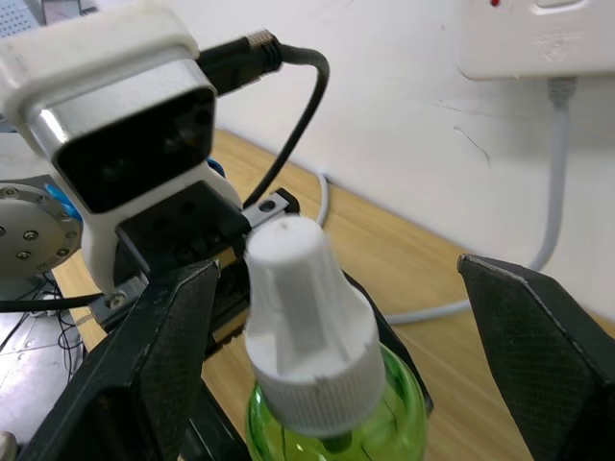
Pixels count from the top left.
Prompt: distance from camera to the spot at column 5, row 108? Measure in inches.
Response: 3.0 in

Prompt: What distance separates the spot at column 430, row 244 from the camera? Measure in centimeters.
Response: 34.0 cm

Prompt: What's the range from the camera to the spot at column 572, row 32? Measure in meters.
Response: 0.150 m

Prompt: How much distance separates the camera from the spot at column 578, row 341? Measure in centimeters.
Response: 6.3 cm

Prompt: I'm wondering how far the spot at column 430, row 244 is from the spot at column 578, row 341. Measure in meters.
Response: 0.285 m

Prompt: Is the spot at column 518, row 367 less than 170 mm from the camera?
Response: Yes

